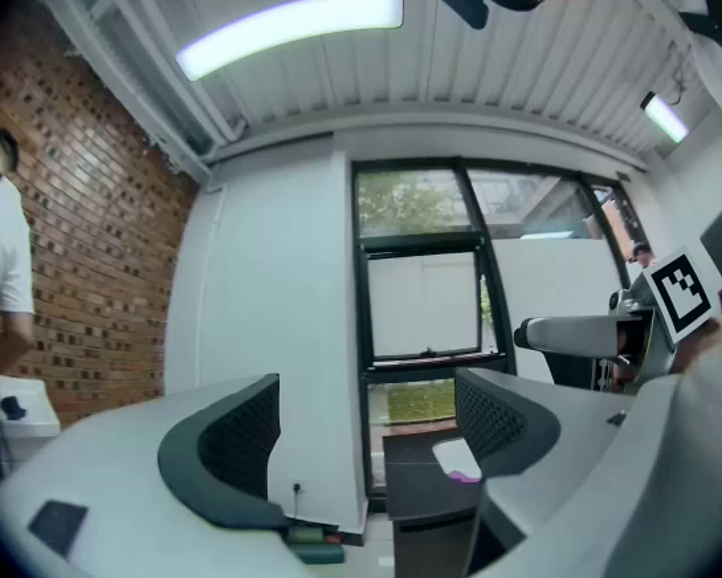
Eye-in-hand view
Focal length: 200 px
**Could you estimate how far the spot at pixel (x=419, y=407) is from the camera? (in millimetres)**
Around 1087 millimetres.

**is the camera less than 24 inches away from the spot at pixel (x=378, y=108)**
No.

